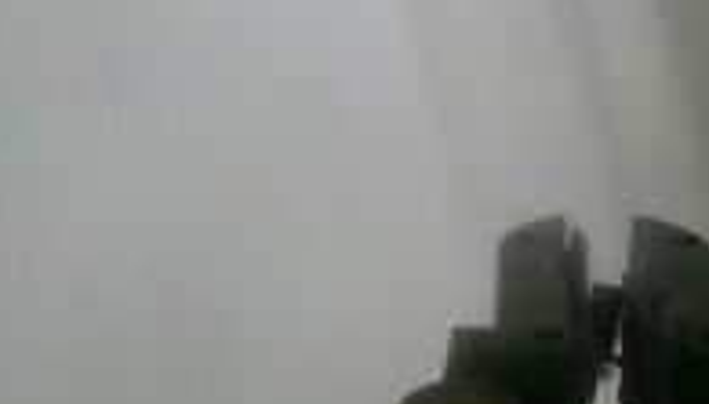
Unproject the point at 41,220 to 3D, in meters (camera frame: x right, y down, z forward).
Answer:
(-0.081, 0.005, 0.231)

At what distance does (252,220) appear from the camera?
0.731 ft

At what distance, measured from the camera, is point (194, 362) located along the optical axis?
0.224m

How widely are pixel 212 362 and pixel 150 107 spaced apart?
70 mm

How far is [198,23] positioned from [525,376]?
0.574 ft

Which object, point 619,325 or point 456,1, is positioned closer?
point 619,325

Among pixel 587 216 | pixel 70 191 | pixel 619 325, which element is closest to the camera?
pixel 619 325

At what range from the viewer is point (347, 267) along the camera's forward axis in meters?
0.218

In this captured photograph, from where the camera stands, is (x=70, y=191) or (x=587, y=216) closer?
(x=587, y=216)

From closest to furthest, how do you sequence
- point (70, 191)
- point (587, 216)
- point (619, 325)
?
point (619, 325)
point (587, 216)
point (70, 191)

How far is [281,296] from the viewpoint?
221 mm

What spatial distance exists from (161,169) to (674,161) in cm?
13.8

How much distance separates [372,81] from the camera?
21.9 cm

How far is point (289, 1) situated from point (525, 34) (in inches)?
2.52

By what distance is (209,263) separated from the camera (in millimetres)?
224

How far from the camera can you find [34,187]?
0.761ft

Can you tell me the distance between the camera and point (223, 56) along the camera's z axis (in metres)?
0.225

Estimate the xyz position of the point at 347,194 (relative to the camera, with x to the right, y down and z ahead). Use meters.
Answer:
(-0.001, -0.002, 0.219)

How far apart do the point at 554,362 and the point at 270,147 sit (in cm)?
15.8

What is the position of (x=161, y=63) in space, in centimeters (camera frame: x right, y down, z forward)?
(-4.9, -3.6, 22.8)

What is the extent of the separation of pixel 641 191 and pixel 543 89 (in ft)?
0.127

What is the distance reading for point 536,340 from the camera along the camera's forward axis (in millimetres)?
76

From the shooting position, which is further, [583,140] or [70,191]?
[70,191]
